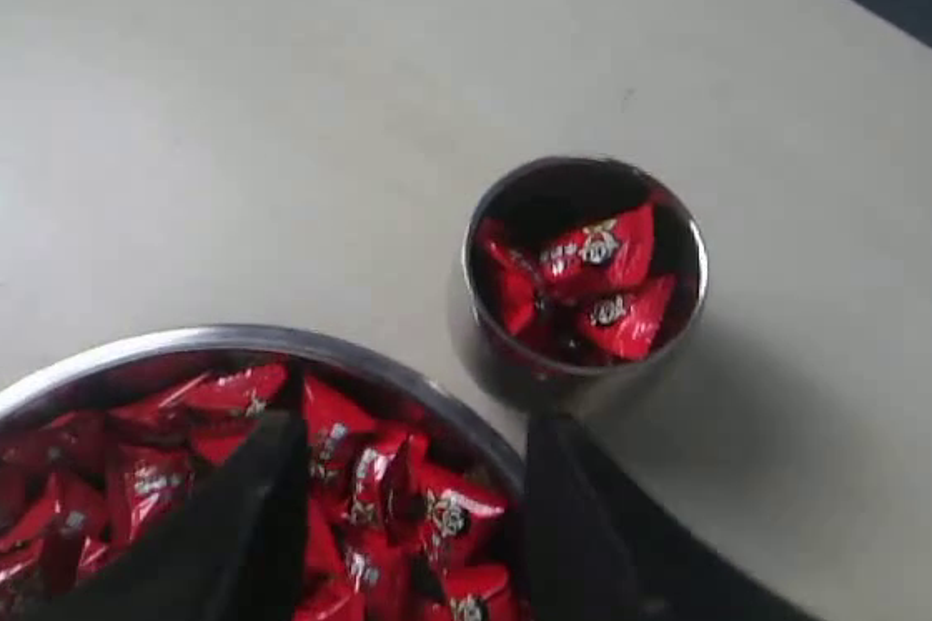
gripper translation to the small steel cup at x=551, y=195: Right 41 mm / up 2 mm / forward 135 mm
